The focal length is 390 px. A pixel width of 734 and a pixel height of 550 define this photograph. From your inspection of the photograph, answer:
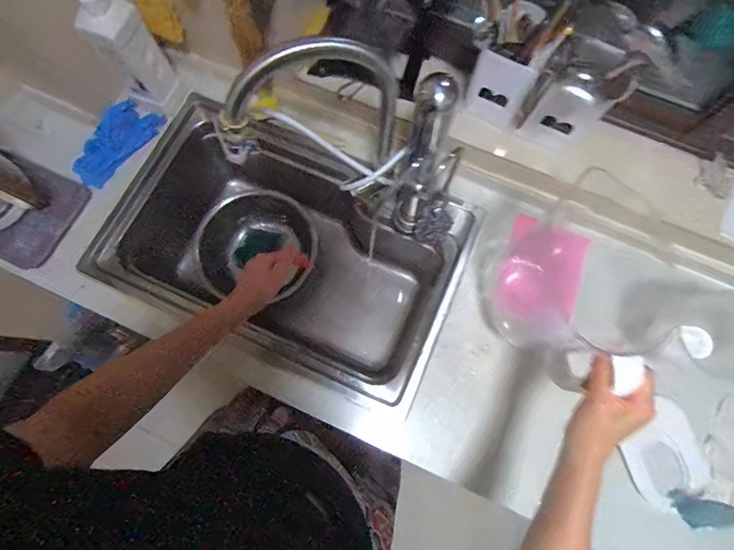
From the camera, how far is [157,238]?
31.95 inches

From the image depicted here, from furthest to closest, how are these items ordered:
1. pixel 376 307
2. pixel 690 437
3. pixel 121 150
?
1. pixel 376 307
2. pixel 121 150
3. pixel 690 437

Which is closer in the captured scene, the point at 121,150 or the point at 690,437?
the point at 690,437

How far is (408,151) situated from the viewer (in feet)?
2.20

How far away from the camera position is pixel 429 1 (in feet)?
1.86

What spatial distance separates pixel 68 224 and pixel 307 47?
0.61 metres

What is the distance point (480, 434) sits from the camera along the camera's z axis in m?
0.67

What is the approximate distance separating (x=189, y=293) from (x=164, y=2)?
1.834ft

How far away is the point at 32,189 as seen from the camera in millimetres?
689

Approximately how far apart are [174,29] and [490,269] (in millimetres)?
747

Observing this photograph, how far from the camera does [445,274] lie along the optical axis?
736mm

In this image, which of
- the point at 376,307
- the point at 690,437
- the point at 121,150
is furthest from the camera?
the point at 376,307

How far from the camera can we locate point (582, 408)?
42.2 centimetres

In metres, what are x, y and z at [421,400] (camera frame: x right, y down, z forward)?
(0.097, 0.222, 0.682)

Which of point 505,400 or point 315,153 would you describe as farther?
point 315,153

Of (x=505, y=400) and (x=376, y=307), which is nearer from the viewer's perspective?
(x=505, y=400)

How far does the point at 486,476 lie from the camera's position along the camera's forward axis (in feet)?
2.15

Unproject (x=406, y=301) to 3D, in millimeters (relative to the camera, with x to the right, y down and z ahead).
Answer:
(96, 64, 930)

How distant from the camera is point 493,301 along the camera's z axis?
71.1cm

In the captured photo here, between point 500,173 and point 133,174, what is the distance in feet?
2.37

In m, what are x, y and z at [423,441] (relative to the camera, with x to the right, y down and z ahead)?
(0.097, 0.287, 0.665)

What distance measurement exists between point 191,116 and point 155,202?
19.5cm

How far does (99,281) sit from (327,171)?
520mm
